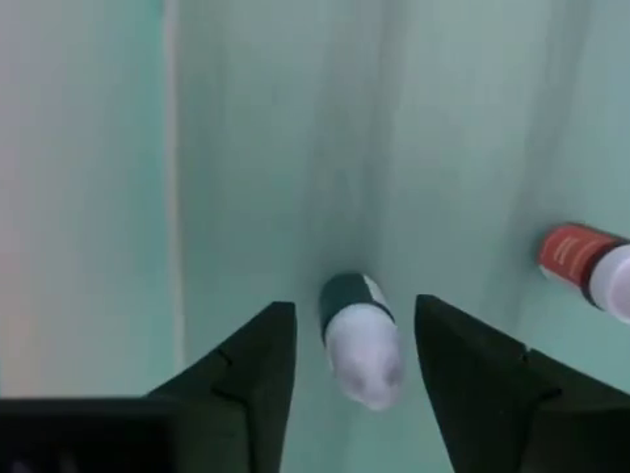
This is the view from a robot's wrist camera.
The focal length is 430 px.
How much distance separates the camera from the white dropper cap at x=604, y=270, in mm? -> 98 mm
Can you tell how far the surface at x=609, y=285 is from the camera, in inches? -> 3.8 in
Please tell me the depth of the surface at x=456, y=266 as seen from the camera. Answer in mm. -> 128 mm
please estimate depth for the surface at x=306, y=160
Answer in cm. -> 11.8 cm
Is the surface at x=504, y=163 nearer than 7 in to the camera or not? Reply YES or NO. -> YES
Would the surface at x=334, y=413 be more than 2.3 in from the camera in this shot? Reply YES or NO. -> YES
